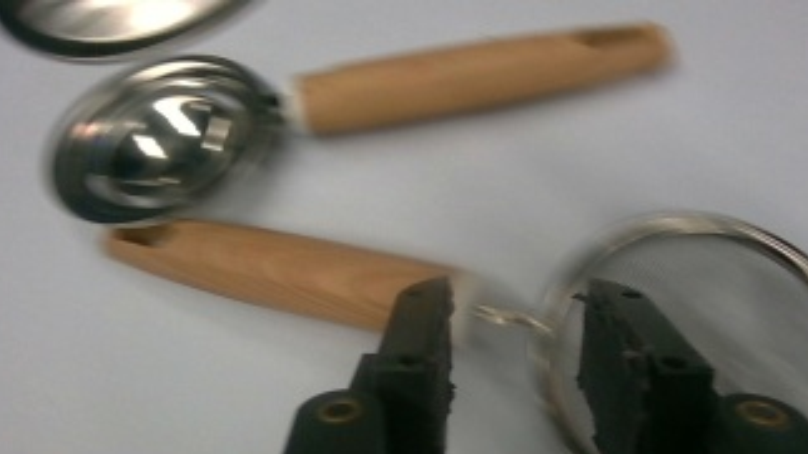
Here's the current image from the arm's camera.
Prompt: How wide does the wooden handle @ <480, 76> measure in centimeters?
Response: 1.9 cm

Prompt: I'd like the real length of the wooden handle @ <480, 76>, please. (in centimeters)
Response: 12.0 cm

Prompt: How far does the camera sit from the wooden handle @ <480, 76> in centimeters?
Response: 17.0 cm

